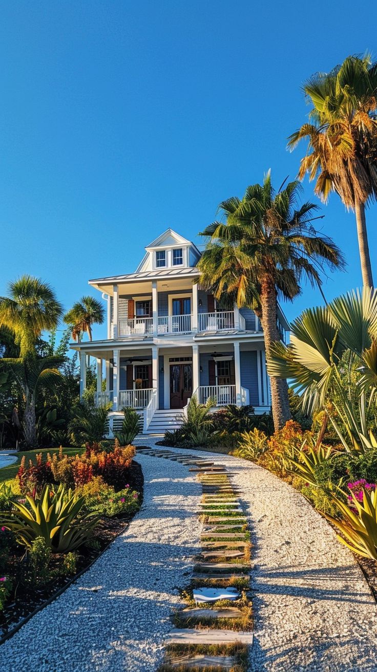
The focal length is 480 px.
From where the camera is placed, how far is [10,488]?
878 cm

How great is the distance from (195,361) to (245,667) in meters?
17.6

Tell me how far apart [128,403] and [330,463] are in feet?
49.4

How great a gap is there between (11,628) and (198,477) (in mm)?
6731

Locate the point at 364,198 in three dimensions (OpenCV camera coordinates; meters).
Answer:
(4.37, -3.40, 12.00)

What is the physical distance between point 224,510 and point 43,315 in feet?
43.0

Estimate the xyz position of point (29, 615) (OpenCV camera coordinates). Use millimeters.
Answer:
(-1348, 2383, 4117)

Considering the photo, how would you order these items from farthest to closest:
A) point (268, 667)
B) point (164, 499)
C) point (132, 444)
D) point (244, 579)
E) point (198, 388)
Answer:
point (198, 388), point (132, 444), point (164, 499), point (244, 579), point (268, 667)

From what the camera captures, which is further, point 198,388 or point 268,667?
point 198,388

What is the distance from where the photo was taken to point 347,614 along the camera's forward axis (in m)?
4.14

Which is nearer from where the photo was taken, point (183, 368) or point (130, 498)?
point (130, 498)

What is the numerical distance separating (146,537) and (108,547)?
59 centimetres

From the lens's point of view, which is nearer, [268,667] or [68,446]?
[268,667]

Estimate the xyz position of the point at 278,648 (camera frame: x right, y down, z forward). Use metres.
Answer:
(0.67, 2.34, 3.63)

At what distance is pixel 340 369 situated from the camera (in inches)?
429

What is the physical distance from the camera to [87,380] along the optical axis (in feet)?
111

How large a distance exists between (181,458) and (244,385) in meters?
9.81

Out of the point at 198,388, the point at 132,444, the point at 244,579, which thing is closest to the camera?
the point at 244,579

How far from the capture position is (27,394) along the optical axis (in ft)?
59.4

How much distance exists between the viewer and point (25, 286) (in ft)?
62.1

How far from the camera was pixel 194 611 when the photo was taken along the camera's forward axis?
4.22 m

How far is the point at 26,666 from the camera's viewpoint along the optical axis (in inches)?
135

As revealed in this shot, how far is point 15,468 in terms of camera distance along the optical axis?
12859 mm
